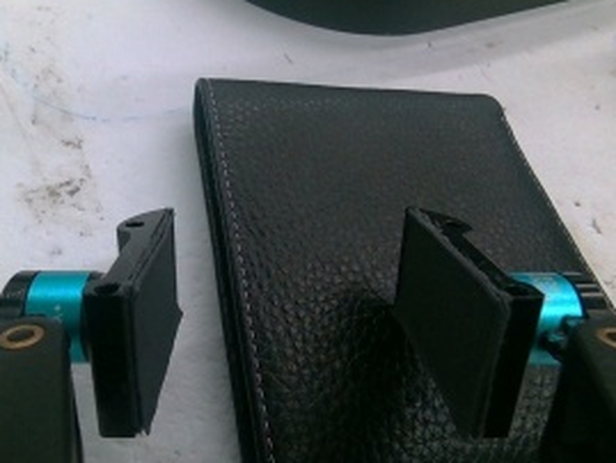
The wallet at (356, 253) is at a depth of 4.6 inches.
Pixel (275, 111) is at a depth of 5.7 inches.
Pixel (97, 12) is at a depth of 6.8 inches.
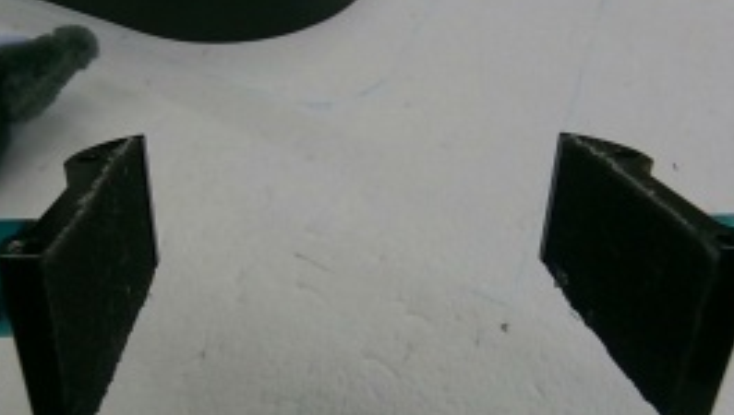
Pixel (488, 200) is at a depth of 8.2 inches.
Pixel (117, 278) is at a depth of 3.6 inches.
Pixel (45, 410) is at a depth of 2.9 inches.
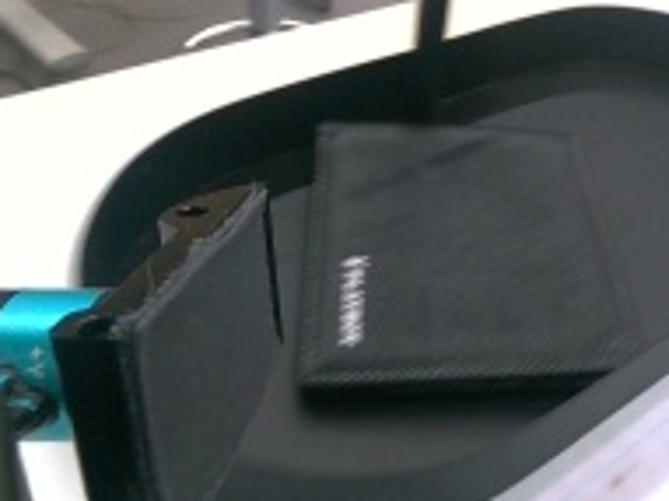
Pixel (625, 222) is at a depth of 10.7 inches.
Pixel (306, 390) is at a depth of 8.6 inches.
The wallet at (460, 254) is at a depth of 9.4 inches.
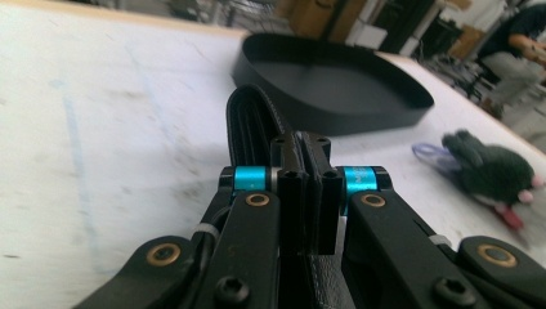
The black oval tray at (335, 86) is at a depth of 14.5 inches.
The dark plush toy at (493, 174) is at a depth of 10.5 inches.
Pixel (117, 34) is at a depth of 10.5 inches.
